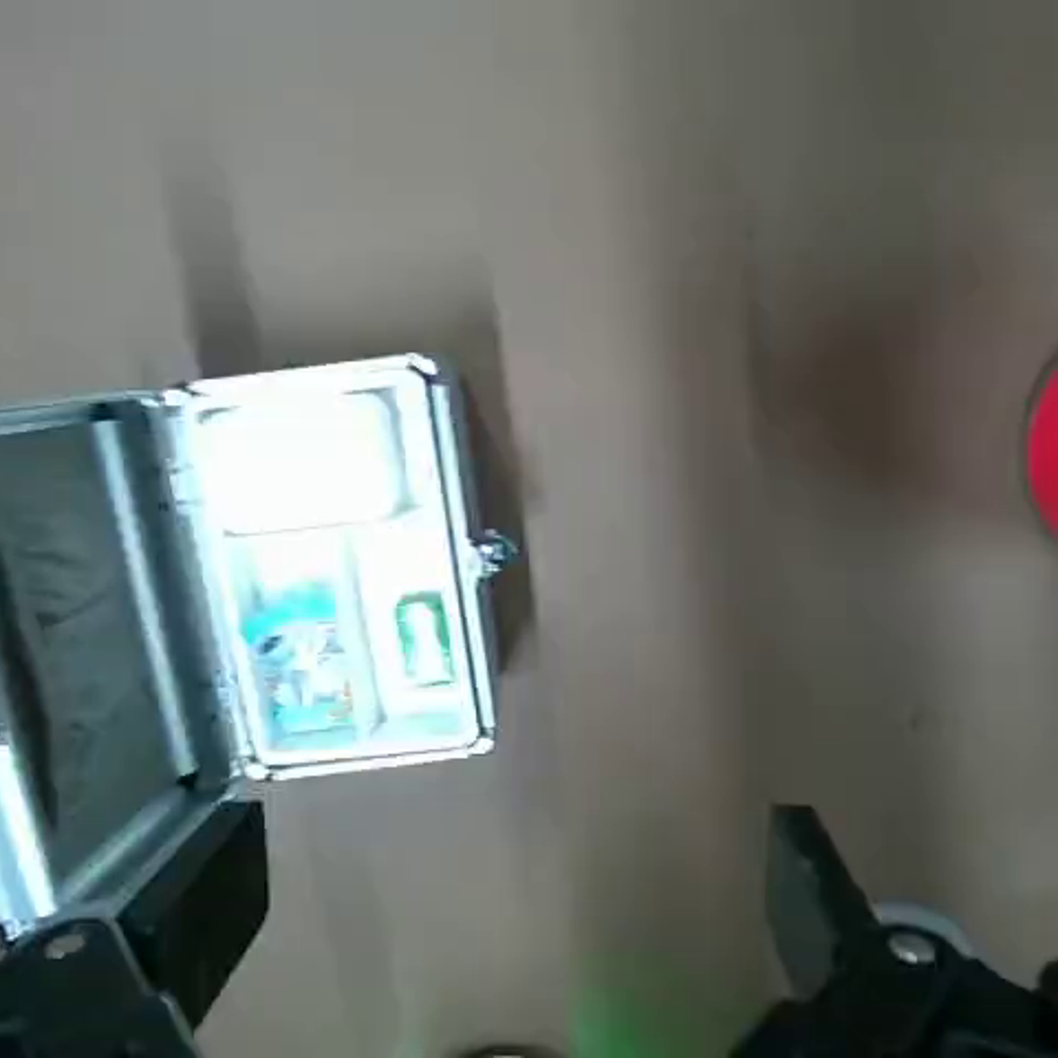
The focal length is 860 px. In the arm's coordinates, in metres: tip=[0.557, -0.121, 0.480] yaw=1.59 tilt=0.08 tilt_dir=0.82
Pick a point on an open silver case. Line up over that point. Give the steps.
Open silver case: pixel (320, 574)
Spot straight below the gripper: (530, 492)
Offset right in the picture ≈ -0.133 m
Offset up in the picture ≈ -0.038 m
Picture right, in the arm's axes = (cos(yaw), sin(yaw)) = (cos(1.59), sin(1.59)) = (-0.019, 1.000)
Picture up, in the arm's axes = (-sin(yaw), cos(yaw)) = (-1.000, -0.019)
Move = offset right × picture right + offset up × picture up = -0.133 × (-0.019, 1.000) + (-0.038) × (-1.000, -0.019) = (0.041, -0.132) m
Goal = tip + move = (0.557, -0.121) + (0.041, -0.132) = (0.598, -0.253) m
Length of the move = √(0.041² + (-0.132)²) = 0.138 m
Lined up before the move (within 0.02 m)? 0.138 ≥ 0.02, so no
